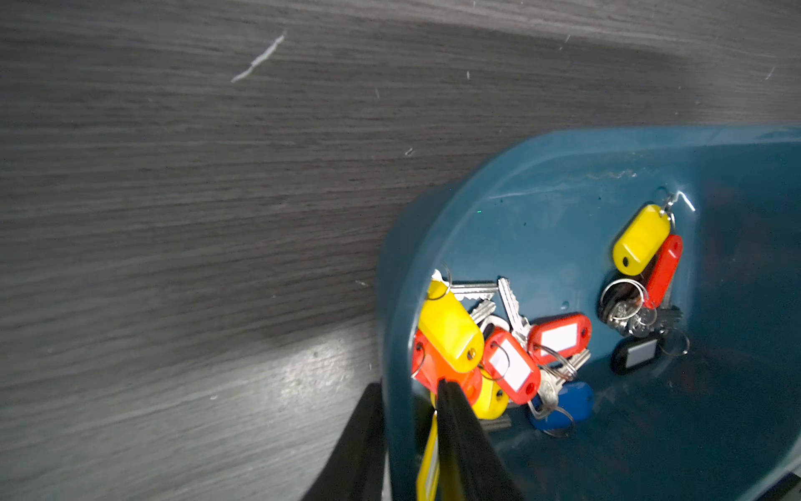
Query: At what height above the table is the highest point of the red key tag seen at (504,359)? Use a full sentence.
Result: Measured up from the table, the highest point of the red key tag seen at (504,359) is at 20 millimetres.
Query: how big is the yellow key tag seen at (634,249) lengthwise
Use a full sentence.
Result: In real life, the yellow key tag seen at (634,249) is about 41 millimetres long.
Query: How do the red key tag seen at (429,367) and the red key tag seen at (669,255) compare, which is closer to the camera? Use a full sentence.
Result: Between the red key tag seen at (429,367) and the red key tag seen at (669,255), the one more in the foreground is the red key tag seen at (429,367).
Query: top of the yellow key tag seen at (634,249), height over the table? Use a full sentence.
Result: Measured up from the table, the highest point of the yellow key tag seen at (634,249) is at 18 millimetres.
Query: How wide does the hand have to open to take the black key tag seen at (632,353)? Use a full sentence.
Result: The width across the black key tag seen at (632,353) works out to 19 millimetres.
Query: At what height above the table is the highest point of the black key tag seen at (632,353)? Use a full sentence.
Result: The top of the black key tag seen at (632,353) is 17 millimetres above the table.
